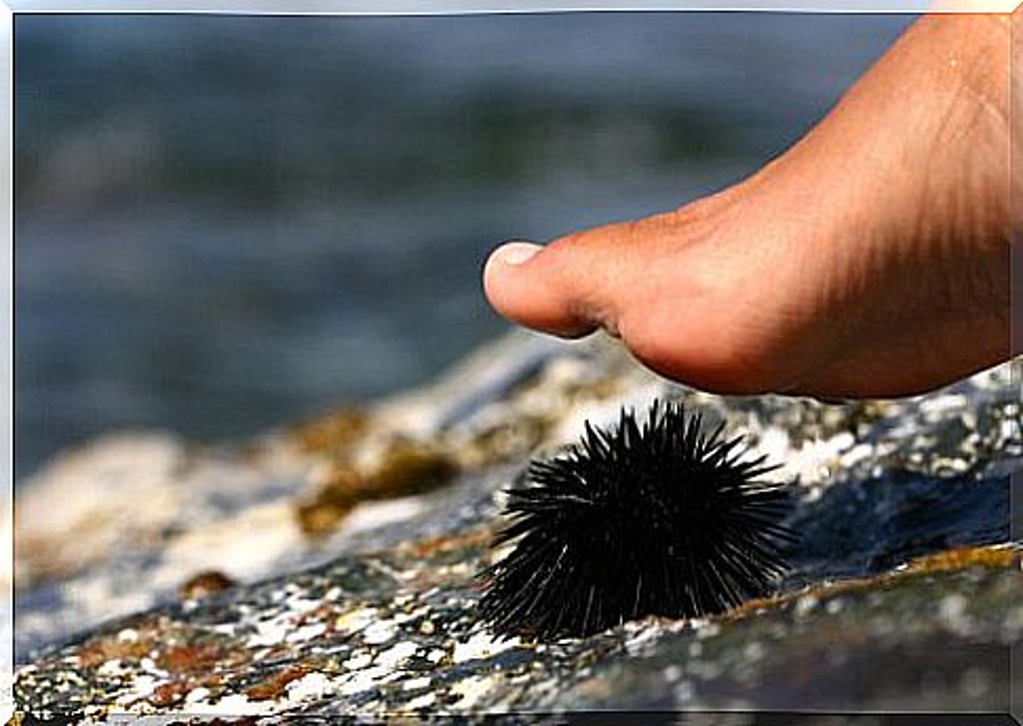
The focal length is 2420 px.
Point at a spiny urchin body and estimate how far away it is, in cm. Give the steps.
Pixel: (638, 530)
Endpoints: (484, 579), (783, 486)
Apparent span = sqrt((783 - 484)^2 + (579 - 486)^2) = 313 px
Real span: about 10.5 cm
Distance = focal length * real span / apparent span = 2420 * 10.5 / 313 = 81.2 cm
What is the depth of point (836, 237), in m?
0.78
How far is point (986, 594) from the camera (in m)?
0.70
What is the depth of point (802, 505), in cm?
91.5
